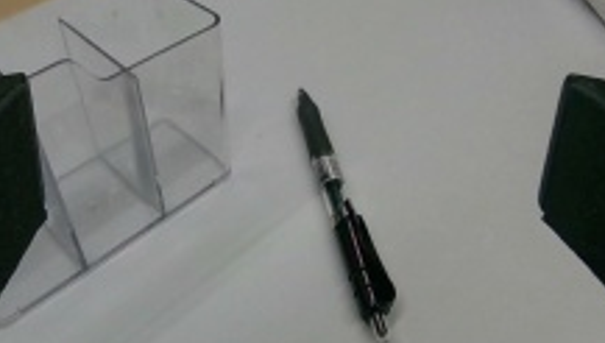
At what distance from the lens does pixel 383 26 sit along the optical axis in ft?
1.268

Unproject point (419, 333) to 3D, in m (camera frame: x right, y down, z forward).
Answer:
(0.044, 0.061, 0.238)

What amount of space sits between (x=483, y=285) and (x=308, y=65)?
0.166 metres

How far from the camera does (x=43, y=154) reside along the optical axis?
0.202 meters

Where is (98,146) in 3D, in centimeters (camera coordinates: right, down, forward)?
(-7.6, -0.9, 22.0)

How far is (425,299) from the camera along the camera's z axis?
24.8cm

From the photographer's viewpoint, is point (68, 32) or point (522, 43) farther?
point (522, 43)

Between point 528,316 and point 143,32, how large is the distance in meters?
0.204

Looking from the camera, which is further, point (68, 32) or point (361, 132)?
point (361, 132)

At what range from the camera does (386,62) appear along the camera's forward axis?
359mm

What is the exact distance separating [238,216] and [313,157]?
0.046 metres

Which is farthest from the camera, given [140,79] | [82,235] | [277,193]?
[277,193]

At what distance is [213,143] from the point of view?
271 millimetres

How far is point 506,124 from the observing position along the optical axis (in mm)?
322

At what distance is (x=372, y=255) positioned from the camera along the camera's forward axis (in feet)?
0.829

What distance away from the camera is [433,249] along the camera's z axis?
26.6cm

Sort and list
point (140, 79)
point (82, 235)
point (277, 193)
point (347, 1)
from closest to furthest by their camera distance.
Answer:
point (140, 79), point (82, 235), point (277, 193), point (347, 1)

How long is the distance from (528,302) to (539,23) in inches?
8.27

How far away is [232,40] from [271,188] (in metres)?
0.130

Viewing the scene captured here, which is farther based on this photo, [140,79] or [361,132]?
[361,132]

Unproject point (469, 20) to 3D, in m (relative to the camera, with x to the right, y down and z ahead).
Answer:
(0.106, -0.097, 0.391)

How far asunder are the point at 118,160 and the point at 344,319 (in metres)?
0.107

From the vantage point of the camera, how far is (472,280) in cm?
25.5
